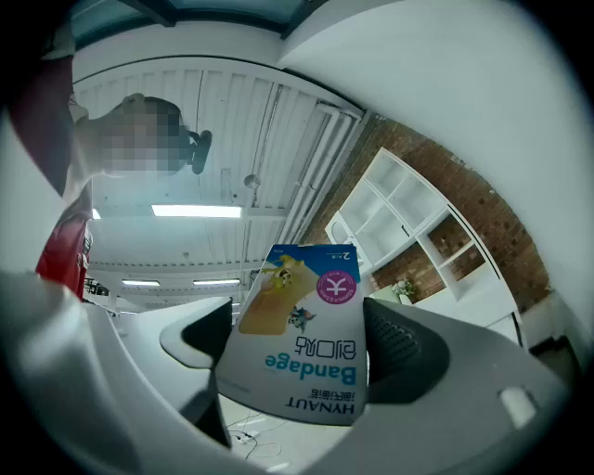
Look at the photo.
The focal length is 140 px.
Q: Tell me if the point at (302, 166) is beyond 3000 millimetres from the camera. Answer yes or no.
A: no
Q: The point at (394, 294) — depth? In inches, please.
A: 41.0
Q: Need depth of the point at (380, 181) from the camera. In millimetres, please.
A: 1229
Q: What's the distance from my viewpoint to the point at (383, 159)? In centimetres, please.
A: 102.7
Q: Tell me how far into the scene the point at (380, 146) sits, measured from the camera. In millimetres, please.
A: 1255
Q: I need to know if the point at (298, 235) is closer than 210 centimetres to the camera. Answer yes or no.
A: no
